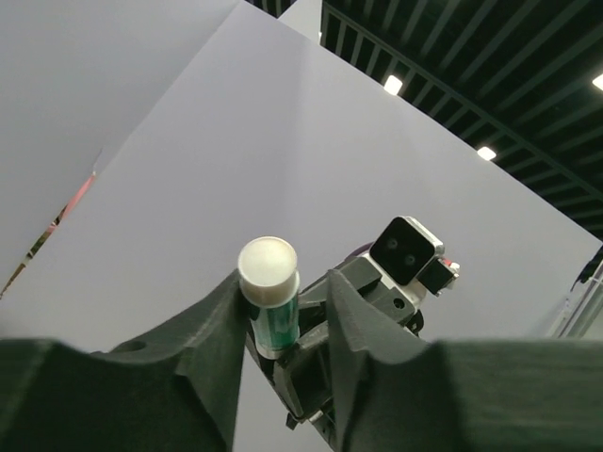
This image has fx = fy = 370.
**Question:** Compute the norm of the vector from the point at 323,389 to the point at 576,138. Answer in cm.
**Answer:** Close to 267.0 cm.

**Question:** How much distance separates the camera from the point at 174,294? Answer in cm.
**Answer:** Approximately 81.7 cm.

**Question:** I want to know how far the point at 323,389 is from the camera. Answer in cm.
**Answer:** I'd estimate 20.4 cm.

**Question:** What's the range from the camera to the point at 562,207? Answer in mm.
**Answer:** It's 2910 mm away.

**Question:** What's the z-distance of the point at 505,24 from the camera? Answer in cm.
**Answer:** The depth is 187.7 cm.

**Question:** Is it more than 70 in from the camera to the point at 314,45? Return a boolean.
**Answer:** false

